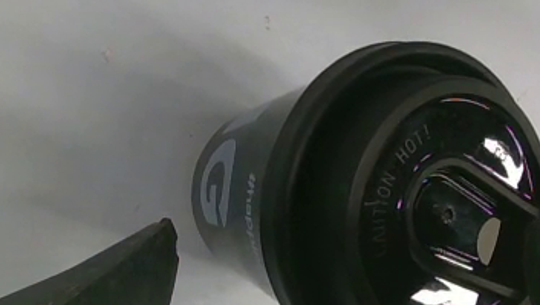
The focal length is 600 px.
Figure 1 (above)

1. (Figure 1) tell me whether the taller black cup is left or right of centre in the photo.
right
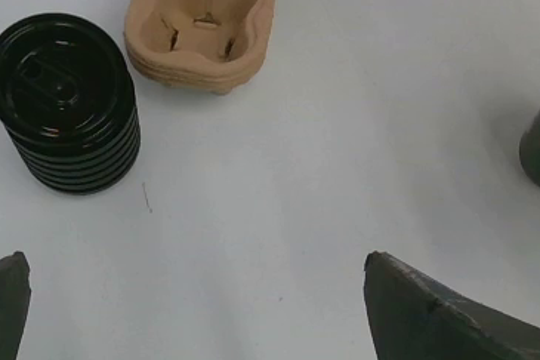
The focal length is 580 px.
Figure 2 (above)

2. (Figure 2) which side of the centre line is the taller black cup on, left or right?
left
